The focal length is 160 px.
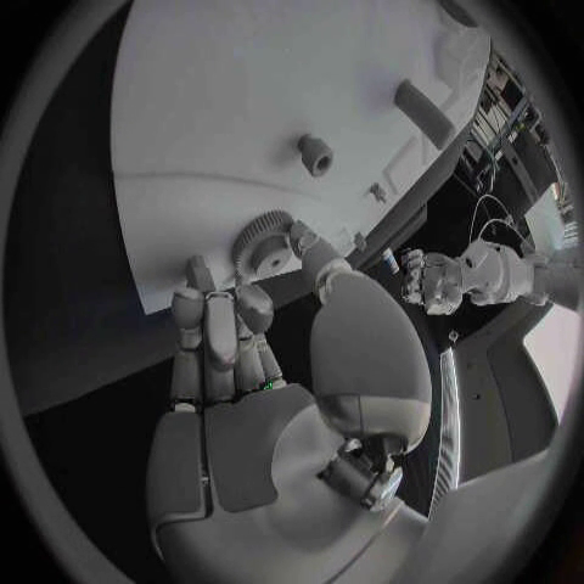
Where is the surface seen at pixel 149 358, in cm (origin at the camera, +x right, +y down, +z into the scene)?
(-20.0, 7.7, 17.8)

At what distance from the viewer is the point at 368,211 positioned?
0.218m

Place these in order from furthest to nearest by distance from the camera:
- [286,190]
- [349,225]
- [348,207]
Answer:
[349,225] > [348,207] > [286,190]

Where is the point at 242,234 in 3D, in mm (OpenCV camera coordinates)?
(-32, -33, 111)

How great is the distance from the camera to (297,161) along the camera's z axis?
7.4 cm

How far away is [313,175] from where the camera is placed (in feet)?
0.215

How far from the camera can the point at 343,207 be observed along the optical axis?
0.549ft

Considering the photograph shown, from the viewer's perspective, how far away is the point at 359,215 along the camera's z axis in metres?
0.215

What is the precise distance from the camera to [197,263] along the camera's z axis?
0.320ft

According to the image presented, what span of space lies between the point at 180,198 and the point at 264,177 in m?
0.042

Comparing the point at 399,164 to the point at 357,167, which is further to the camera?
the point at 399,164

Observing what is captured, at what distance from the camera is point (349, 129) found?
7.3 cm

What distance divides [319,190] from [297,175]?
34mm

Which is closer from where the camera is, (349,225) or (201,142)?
(201,142)

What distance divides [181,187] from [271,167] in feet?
0.142

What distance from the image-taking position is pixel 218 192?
75 millimetres

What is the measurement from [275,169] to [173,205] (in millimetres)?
52

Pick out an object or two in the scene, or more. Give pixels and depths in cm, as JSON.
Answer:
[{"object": "toothed gear", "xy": [262, 239], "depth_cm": 11.7}]
